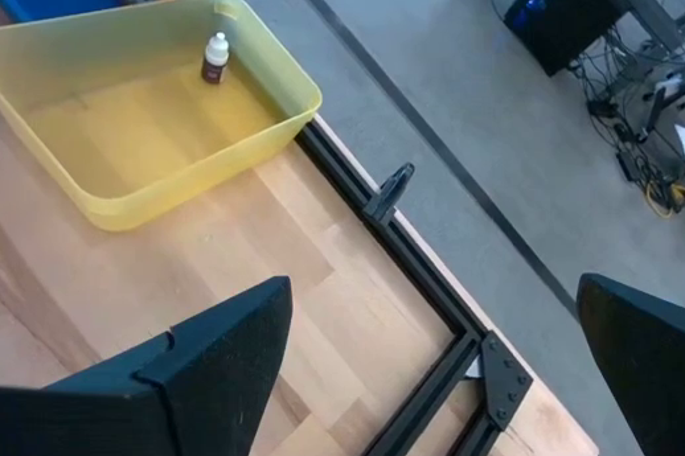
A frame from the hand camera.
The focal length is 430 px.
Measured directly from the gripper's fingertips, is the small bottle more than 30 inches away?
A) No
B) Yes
A)
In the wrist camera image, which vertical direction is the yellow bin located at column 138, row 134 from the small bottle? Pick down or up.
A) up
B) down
B)
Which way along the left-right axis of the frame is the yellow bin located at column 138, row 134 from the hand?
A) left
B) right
A)
